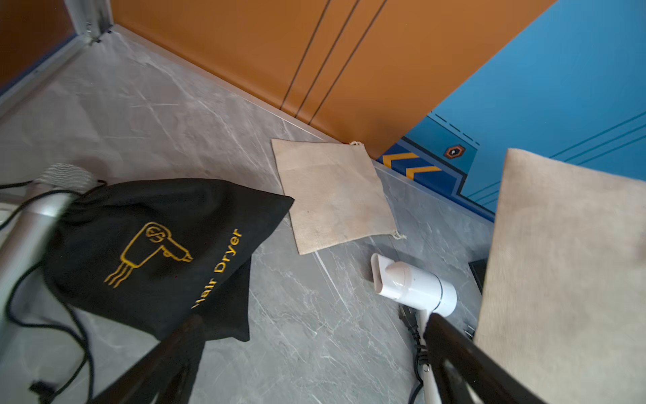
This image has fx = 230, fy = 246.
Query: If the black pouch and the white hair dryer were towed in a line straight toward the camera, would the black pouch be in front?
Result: Yes.
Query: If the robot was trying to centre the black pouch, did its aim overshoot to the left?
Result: No.
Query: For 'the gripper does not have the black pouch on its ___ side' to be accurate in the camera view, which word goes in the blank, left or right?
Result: Right.
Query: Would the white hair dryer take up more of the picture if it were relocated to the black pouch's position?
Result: Yes.
